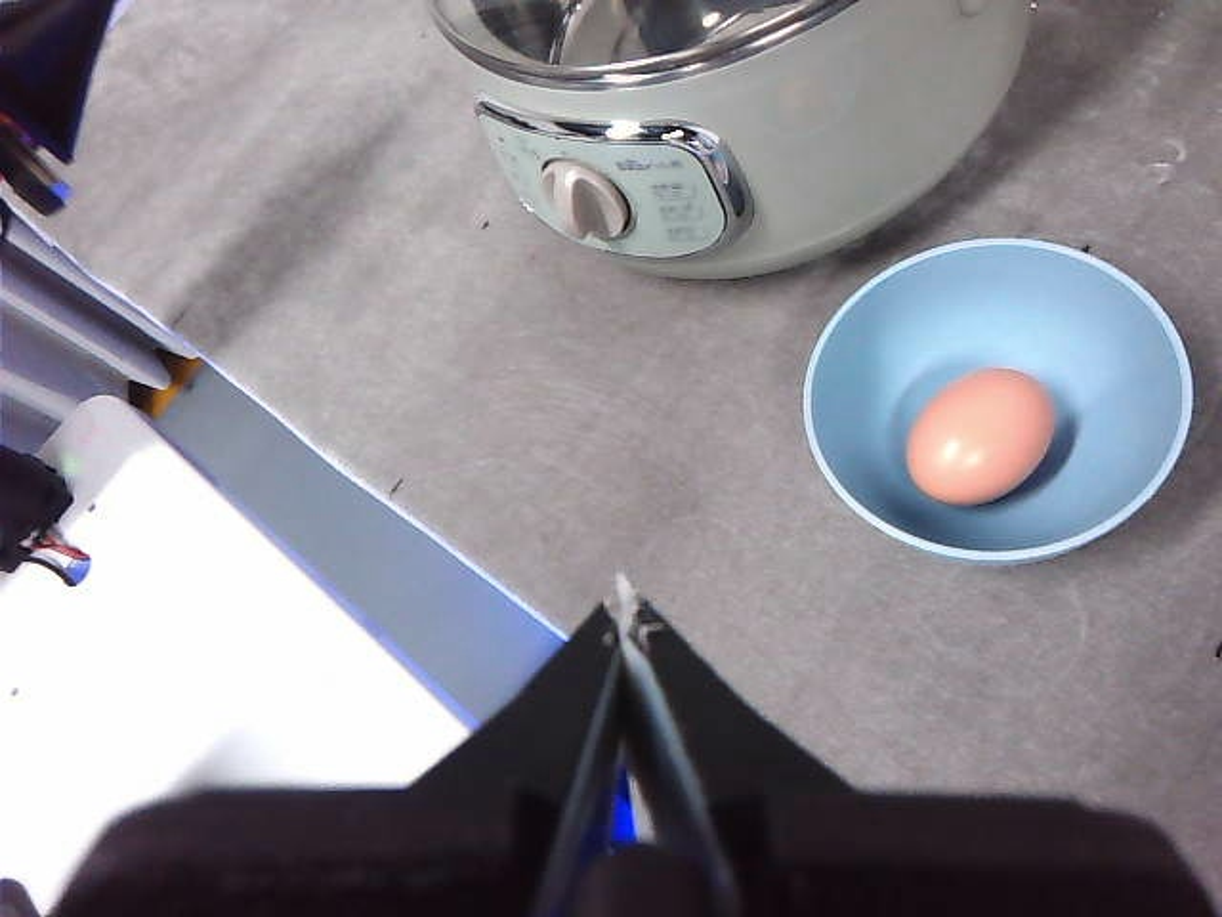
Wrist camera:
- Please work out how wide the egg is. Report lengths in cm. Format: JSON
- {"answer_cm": 5.6}
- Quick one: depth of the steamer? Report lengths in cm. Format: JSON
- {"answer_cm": 30.9}
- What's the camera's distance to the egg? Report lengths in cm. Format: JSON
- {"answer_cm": 30.5}
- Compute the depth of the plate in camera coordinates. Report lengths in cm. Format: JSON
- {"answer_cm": 33.6}
